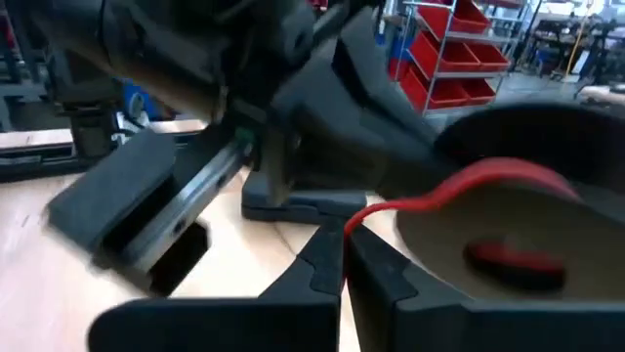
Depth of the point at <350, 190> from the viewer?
13.2 centimeters
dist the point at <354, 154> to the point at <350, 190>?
2.2 centimeters
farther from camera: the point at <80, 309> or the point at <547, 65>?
the point at <547, 65>
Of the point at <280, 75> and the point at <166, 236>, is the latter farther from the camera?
no
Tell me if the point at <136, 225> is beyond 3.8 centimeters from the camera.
yes
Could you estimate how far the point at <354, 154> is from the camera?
11.5 centimeters
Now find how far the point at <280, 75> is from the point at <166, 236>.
6.7 centimeters
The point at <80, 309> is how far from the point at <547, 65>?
548.3 centimeters
